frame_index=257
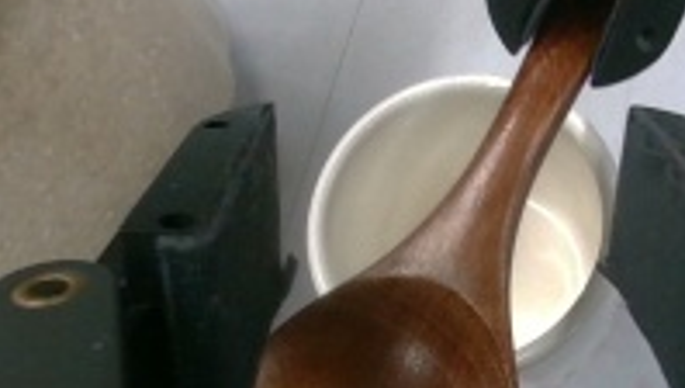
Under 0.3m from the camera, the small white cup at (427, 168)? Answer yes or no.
Yes.
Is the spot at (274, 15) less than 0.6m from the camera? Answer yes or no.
Yes.
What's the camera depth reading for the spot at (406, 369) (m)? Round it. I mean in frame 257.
0.09
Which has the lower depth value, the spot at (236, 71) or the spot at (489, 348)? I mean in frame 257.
spot at (489, 348)
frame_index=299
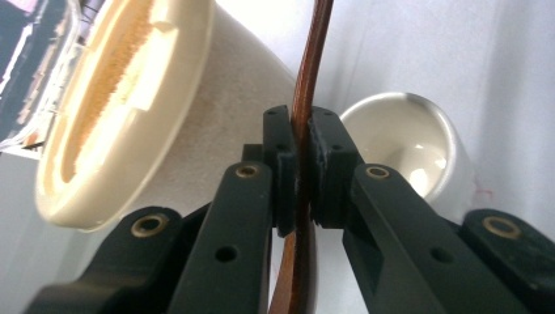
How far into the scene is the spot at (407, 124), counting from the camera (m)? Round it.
0.15
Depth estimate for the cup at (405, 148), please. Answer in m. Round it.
0.18
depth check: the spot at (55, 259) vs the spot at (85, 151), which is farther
spot at (55, 259)
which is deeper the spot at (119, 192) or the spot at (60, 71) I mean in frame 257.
spot at (119, 192)
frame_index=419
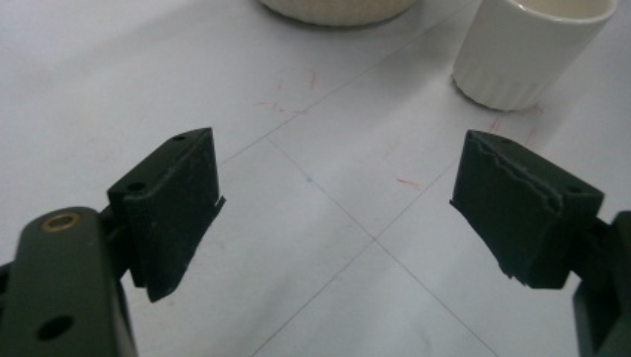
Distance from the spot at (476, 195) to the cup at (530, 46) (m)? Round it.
0.13
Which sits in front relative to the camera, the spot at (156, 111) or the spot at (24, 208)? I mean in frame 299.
spot at (156, 111)
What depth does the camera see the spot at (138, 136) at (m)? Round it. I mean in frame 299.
0.13
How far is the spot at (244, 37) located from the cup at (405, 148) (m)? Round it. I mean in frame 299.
0.13
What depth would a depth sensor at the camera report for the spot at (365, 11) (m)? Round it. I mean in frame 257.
0.25
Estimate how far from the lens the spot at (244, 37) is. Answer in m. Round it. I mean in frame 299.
0.19
